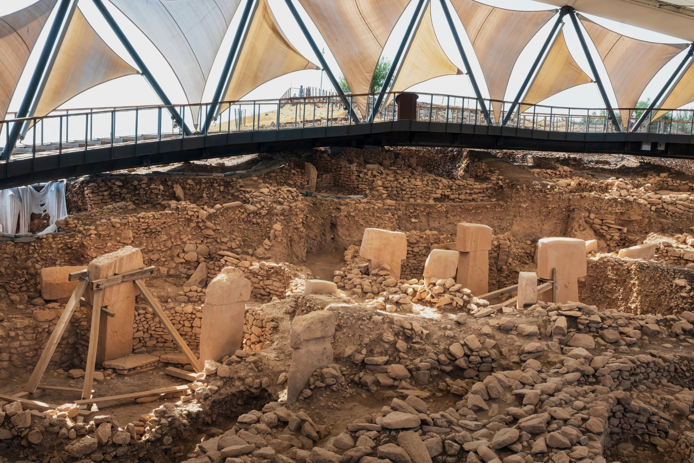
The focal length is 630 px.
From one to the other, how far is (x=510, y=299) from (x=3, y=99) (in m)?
11.0

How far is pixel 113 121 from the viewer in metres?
14.0

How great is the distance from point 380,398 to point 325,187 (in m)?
12.4

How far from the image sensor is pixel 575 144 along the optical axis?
2212cm

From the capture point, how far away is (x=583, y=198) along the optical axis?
56.3 ft

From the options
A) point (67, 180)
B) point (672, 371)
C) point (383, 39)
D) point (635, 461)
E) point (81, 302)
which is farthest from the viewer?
point (383, 39)

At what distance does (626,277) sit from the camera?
11.8 metres

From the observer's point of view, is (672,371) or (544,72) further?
(544,72)

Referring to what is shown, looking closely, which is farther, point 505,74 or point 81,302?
point 505,74

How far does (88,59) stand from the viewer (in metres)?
14.5

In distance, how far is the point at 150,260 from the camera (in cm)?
1287

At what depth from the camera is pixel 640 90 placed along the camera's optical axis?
2202 centimetres

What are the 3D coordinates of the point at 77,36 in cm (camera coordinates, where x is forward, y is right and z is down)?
(1419, -590, -426)

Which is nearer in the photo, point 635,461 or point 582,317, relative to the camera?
point 635,461

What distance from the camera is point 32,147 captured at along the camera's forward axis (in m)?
12.9

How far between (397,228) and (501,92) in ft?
26.1

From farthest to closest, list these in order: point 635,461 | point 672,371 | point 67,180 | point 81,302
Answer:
1. point 67,180
2. point 81,302
3. point 672,371
4. point 635,461

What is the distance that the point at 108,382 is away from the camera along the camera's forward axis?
10.4m

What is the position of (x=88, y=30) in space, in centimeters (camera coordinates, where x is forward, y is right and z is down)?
(1436, -572, -444)

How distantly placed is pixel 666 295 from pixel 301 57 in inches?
475

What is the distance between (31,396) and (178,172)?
8.01 m

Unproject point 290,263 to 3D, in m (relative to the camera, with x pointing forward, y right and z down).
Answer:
(14.12, -1.24, 0.72)

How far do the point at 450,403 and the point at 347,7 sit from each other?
14.6 meters
